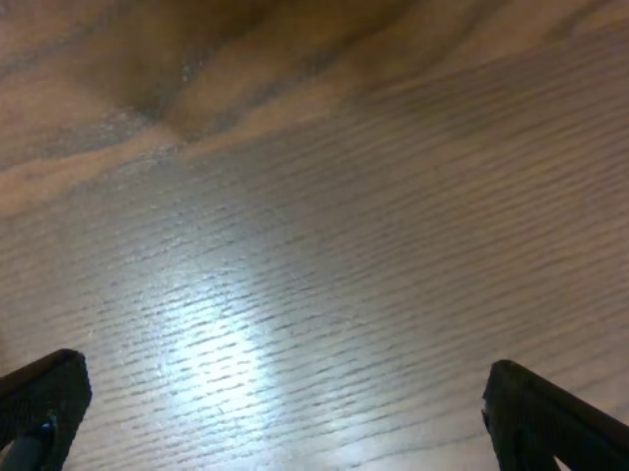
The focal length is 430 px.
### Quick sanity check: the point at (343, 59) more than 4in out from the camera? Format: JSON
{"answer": true}

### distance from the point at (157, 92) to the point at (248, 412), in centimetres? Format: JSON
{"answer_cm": 14.2}

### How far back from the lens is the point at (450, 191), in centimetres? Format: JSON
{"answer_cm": 17.2}

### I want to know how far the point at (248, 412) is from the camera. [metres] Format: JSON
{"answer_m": 0.192}

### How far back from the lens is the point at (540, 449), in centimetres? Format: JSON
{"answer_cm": 8.3}

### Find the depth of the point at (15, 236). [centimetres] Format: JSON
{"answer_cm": 16.1}

